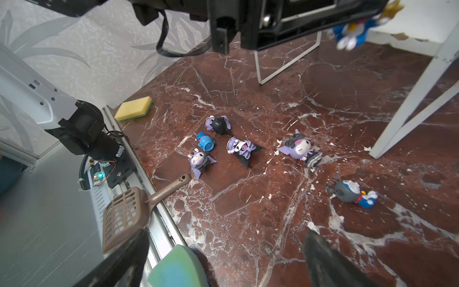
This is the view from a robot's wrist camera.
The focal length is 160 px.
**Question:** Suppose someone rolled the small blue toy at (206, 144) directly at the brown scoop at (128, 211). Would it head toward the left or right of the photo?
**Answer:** left

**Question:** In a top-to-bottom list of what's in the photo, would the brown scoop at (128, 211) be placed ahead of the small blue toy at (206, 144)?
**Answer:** no

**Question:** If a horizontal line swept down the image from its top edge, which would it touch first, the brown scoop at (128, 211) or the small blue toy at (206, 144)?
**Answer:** the small blue toy

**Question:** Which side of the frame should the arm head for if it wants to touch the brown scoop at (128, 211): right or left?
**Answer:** left

